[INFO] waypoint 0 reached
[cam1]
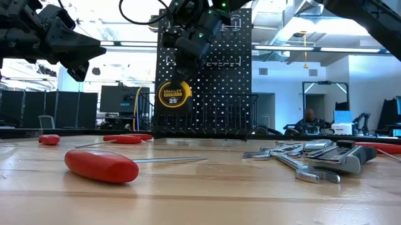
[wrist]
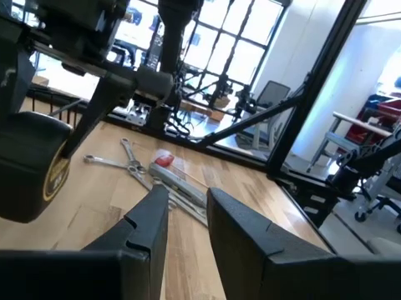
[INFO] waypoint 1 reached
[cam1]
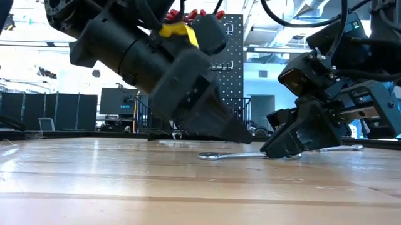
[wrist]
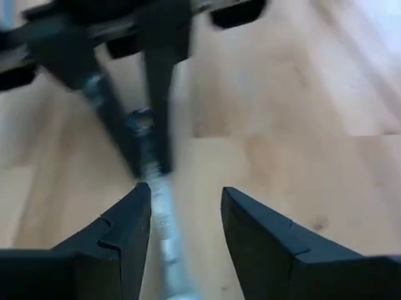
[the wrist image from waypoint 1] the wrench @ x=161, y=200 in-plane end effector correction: left 1.0 centimetres, down 1.5 centimetres
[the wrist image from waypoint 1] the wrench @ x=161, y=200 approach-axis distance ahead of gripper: 2.6 centimetres
